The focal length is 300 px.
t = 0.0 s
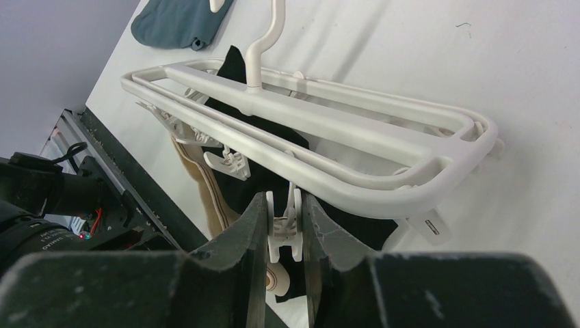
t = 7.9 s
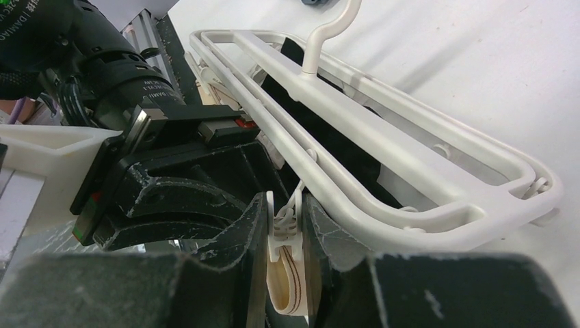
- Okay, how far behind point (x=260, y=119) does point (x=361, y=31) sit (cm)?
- My estimate is 16.4 centimetres.
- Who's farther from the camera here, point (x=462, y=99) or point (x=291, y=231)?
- Farther: point (x=462, y=99)
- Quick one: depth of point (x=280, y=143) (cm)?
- Maybe 16.5 centimetres.
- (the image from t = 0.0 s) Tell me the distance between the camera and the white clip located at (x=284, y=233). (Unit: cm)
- About 14.2 centimetres from the camera.
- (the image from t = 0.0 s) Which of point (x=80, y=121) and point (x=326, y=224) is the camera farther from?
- My answer is point (x=80, y=121).
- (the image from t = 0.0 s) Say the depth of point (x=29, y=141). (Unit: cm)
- Roughly 63.6 centimetres.
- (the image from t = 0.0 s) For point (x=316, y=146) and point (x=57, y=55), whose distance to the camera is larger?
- My answer is point (x=57, y=55).
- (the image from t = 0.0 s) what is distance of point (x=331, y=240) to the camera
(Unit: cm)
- Its depth is about 8.6 centimetres.
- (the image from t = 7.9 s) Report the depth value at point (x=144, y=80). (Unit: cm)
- The depth is 16.6 centimetres.
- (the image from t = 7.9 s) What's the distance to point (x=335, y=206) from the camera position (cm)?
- About 12.8 centimetres.
